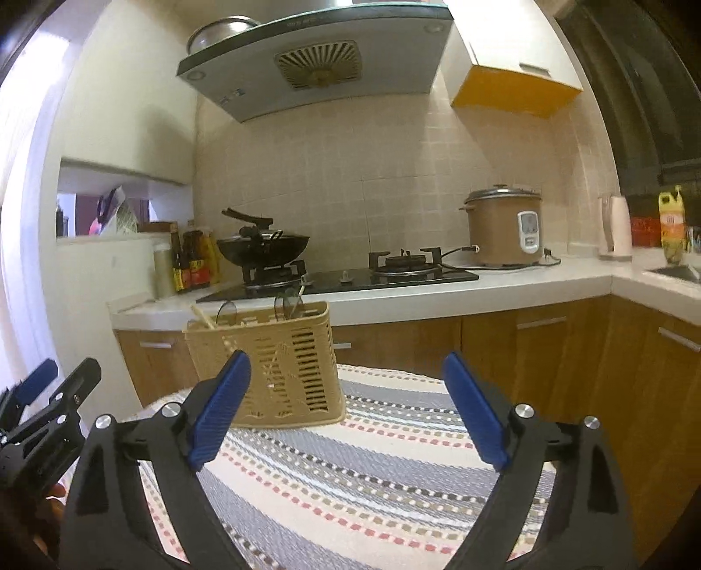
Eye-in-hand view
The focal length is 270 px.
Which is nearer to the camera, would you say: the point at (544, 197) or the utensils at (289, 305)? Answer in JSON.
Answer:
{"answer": "utensils at (289, 305)"}
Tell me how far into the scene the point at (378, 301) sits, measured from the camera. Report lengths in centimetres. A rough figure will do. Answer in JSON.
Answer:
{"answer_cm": 51}
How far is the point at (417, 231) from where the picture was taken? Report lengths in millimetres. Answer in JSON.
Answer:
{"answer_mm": 1066}
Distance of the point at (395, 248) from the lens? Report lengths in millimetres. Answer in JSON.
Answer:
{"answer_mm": 1086}
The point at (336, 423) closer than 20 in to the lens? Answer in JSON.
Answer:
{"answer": true}
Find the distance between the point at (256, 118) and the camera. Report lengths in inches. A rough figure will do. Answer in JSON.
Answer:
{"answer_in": 41}
